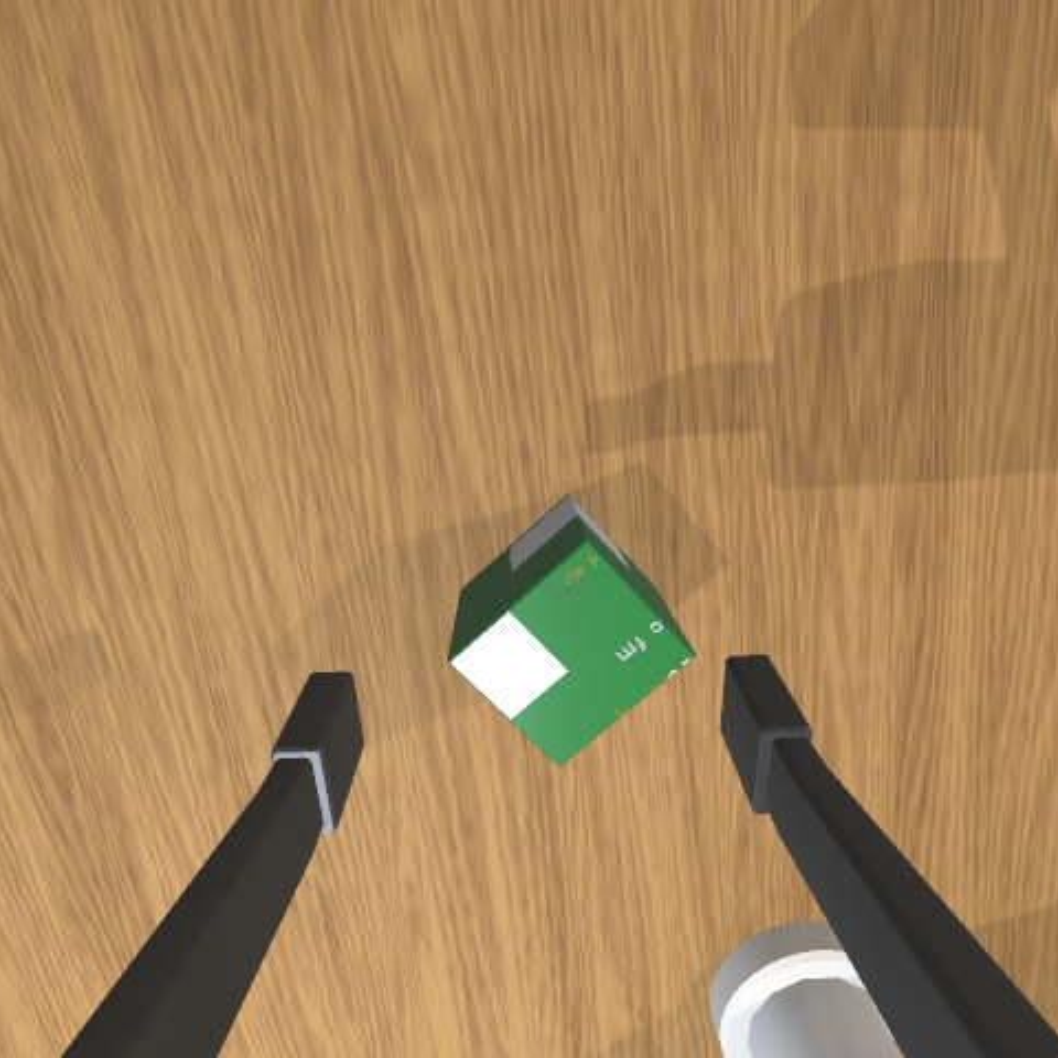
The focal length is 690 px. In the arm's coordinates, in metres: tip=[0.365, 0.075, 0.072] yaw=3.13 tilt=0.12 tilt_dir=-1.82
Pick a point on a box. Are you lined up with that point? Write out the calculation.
Box: pixel (565, 633)
Going straight down, the gripper lands at: (522, 503)
Offset right in the picture ≈ 0.011 m
Offset up in the picture ≈ -0.028 m
Picture right, in the arm's axes = (cos(yaw), sin(yaw)) = (cos(3.13), sin(3.13)) = (-1.000, 0.012)
Picture up, in the arm's axes = (-sin(yaw), cos(yaw)) = (-0.012, -1.000)
Move = offset right × picture right + offset up × picture up = 0.011 × (-1.000, 0.012) + (-0.028) × (-0.012, -1.000) = (-0.011, 0.028) m
Target = tip + move = (0.365, 0.075) + (-0.011, 0.028) = (0.354, 0.103) m
Length of the move = √((-0.011)² + 0.028²) = 0.030 m
Lined up (within 0.02 m)? 0.030 ≥ 0.02, so no
